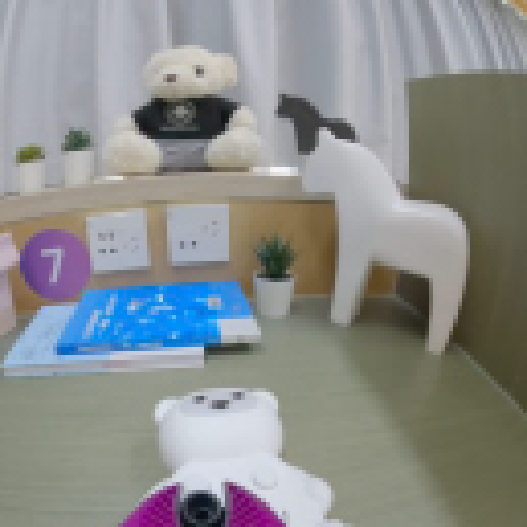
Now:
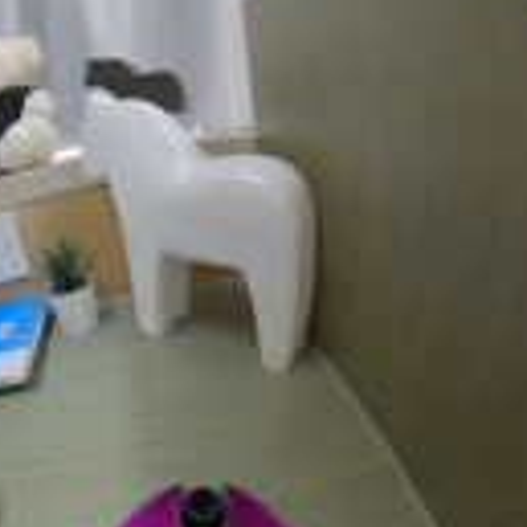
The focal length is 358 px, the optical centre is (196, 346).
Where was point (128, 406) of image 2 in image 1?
[349, 367]
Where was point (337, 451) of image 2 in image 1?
[485, 400]
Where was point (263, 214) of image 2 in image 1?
[451, 243]
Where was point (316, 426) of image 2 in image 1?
[470, 387]
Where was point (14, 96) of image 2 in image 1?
[218, 104]
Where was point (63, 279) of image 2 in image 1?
[276, 268]
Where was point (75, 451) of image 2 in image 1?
[323, 394]
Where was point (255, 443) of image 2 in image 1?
[441, 393]
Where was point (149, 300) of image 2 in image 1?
[348, 295]
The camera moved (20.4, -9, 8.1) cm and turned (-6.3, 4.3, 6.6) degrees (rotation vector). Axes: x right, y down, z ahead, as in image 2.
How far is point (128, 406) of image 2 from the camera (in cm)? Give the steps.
Same point in image 1: (349, 367)
Lens distortion: too large to triangulate
Depth by eye ≈ 31.3 cm
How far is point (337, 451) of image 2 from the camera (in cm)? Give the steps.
Same point in image 1: (485, 400)
Lens distortion: too large to triangulate
Depth by eye ≈ 25.2 cm
